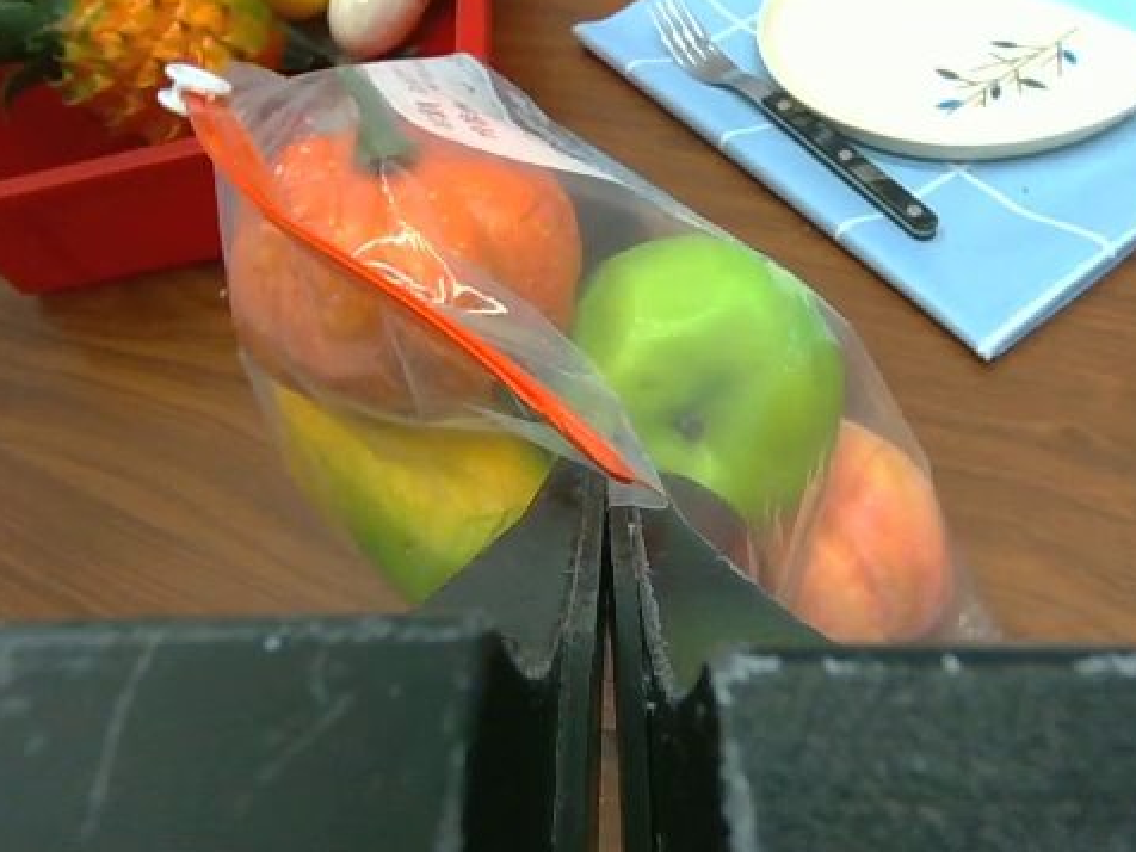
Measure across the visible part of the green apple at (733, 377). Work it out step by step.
Real size ~ 6.0 cm
Opposite edges: (590, 283), (833, 443)
Apparent size = sqrt((833 - 590)**2 + (443 - 283)**2) = 291 px
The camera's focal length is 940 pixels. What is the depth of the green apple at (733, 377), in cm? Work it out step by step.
Distance from the camera = focal length * real size / apparent size = 940 * 6.0 / 291 = 19.4 cm
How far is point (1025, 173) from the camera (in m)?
0.414
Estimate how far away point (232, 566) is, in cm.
36.9
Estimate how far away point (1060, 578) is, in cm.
30.6
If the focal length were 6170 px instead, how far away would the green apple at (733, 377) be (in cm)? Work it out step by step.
Distance from the camera = focal length * real size / apparent size = 6170 * 6.0 / 291 = 127.2 cm
